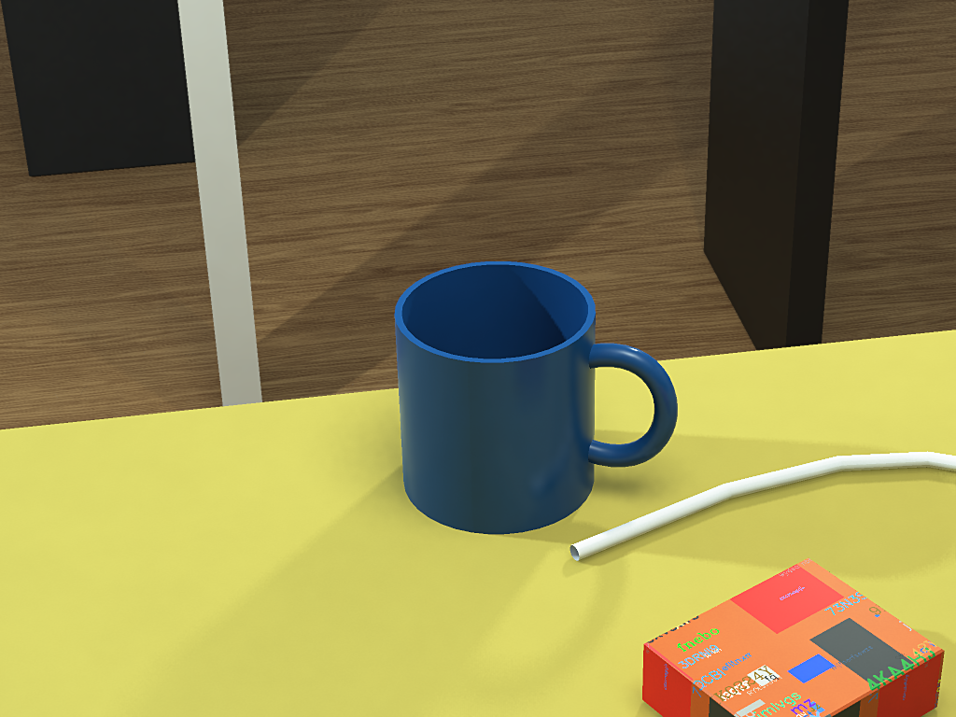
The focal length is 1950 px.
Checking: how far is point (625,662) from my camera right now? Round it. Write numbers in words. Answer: seventy-five centimetres
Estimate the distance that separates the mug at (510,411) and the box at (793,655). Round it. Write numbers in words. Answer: sixteen centimetres
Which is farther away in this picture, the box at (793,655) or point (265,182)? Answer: point (265,182)
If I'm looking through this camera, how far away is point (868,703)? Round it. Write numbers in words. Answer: seventy centimetres
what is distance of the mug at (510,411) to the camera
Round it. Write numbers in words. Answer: seventy-nine centimetres
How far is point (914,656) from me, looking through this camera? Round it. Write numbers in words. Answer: seventy-one centimetres
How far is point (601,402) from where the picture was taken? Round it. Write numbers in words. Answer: ninety-one centimetres
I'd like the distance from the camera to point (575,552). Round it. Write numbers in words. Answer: eighty-one centimetres
